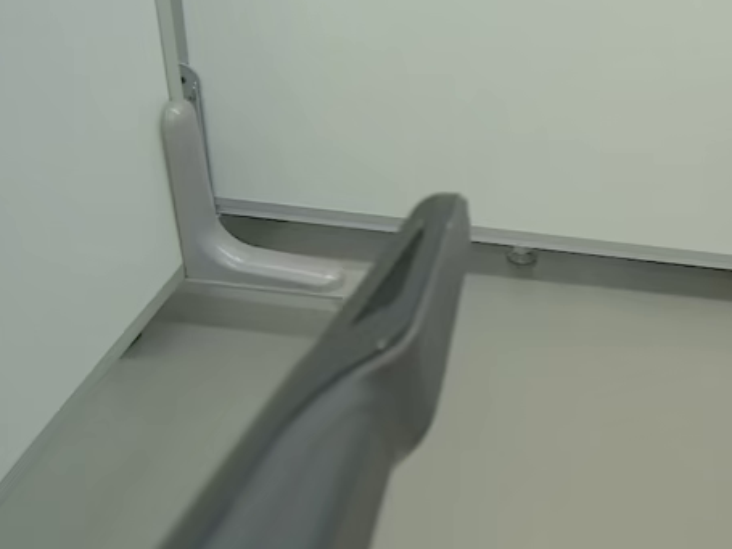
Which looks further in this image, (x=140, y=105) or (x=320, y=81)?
(x=320, y=81)

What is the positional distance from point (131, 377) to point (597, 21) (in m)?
0.576

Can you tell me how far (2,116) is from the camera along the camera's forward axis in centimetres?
58.2

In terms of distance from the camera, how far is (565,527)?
0.685 meters

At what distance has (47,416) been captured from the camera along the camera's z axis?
0.695 meters

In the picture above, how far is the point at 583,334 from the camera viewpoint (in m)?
0.878

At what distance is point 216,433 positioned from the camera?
2.656ft

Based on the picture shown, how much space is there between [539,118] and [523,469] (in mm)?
354

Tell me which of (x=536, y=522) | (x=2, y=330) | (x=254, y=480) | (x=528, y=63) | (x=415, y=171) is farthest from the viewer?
(x=415, y=171)

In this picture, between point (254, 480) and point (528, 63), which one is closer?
point (254, 480)

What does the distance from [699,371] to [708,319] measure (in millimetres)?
92

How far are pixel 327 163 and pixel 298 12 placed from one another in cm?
17.0

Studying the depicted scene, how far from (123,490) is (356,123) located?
0.402 m

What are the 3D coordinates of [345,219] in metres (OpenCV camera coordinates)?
(-0.021, -0.063, 0.948)

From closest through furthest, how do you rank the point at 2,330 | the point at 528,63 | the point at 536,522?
the point at 2,330 < the point at 536,522 < the point at 528,63

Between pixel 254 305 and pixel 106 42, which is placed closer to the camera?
pixel 106 42

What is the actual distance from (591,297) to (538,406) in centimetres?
19.3

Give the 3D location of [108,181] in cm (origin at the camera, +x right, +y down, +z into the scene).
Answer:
(-20.2, -7.8, 71.6)

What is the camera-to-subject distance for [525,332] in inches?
35.02

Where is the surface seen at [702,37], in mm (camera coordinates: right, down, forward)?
(327, -235, 721)

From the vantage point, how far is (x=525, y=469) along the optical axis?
2.428 feet

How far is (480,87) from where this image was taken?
0.814 m

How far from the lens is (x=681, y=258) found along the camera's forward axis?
0.868 meters
